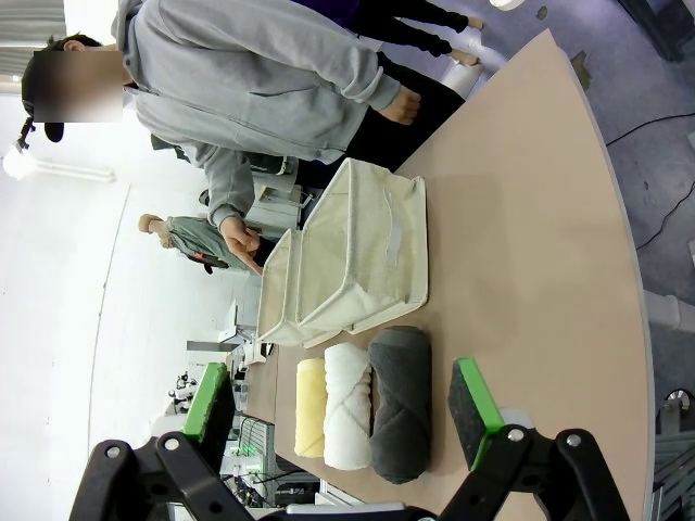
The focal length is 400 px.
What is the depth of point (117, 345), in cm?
459.6
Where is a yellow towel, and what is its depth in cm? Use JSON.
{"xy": [312, 395], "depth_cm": 79.6}
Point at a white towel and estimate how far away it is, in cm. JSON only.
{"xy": [349, 369], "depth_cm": 64.1}
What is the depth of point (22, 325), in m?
3.937
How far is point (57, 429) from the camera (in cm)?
360.1
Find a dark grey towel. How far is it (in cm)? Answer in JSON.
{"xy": [399, 352], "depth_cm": 50.8}
